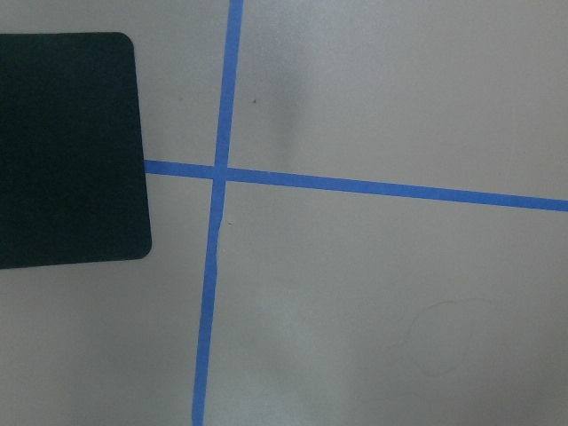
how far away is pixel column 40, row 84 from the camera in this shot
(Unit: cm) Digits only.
28.5

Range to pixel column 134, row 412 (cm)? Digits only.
32.9

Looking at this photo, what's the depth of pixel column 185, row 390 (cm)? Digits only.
33.3

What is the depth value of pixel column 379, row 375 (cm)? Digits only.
35.7

